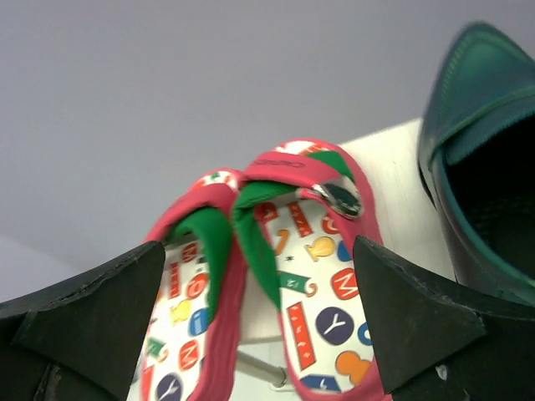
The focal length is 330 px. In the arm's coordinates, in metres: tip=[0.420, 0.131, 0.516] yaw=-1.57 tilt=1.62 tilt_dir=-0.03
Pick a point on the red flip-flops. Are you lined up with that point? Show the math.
Red flip-flops: pixel (323, 309)
Where the gripper would land if lowered vertically: (334, 325)
Offset right in the image ≈ -0.006 m
Offset up in the image ≈ 0.012 m
Image right, in the arm's axes = (cos(yaw), sin(yaw)) = (cos(-1.57), sin(-1.57)) = (0.001, -1.000)
Image up, in the arm's axes = (-sin(yaw), cos(yaw)) = (1.000, 0.001)
Move = offset right × image right + offset up × image up = -0.006 × (0.001, -1.000) + 0.012 × (1.000, 0.001) = (0.012, 0.006) m
Target = tip + move = (0.420, 0.131) + (0.012, 0.006) = (0.432, 0.137) m
Distance to move = √(0.012² + 0.006²) = 0.013 m
Lined up (within 0.02 m)? 0.013 < 0.02, so yes
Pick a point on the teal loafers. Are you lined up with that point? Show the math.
Teal loafers: pixel (476, 167)
Where the gripper would land if lowered vertically: (334, 325)
Offset right in the image ≈ 0.121 m
Offset up in the image ≈ 0.090 m
Image right, in the arm's axes = (cos(yaw), sin(yaw)) = (cos(-1.57), sin(-1.57)) = (0.001, -1.000)
Image up, in the arm's axes = (-sin(yaw), cos(yaw)) = (1.000, 0.001)
Move = offset right × image right + offset up × image up = 0.121 × (0.001, -1.000) + 0.090 × (1.000, 0.001) = (0.090, -0.121) m
Target = tip + move = (0.420, 0.131) + (0.090, -0.121) = (0.510, 0.010) m
Distance to move = √(0.090² + (-0.121)²) = 0.151 m
Lined up (within 0.02 m)? 0.151 ≥ 0.02, so no
